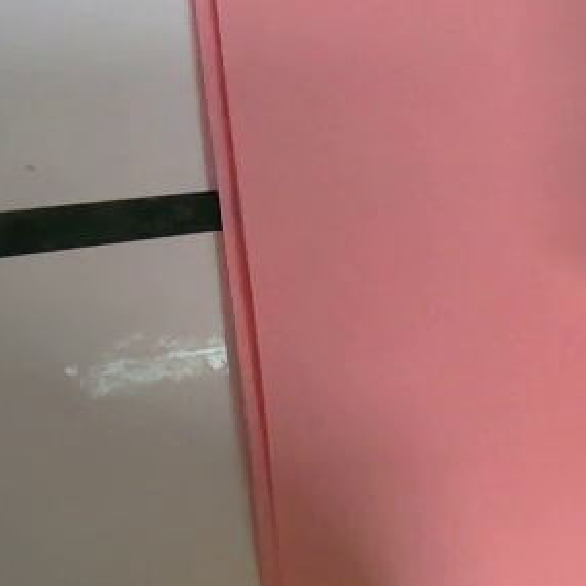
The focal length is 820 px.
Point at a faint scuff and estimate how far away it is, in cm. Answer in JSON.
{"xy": [139, 364], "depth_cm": 8.0}
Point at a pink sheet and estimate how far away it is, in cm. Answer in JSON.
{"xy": [502, 118], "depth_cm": 9.9}
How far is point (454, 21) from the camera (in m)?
0.10
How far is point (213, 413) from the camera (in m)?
0.08
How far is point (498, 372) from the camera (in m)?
0.10
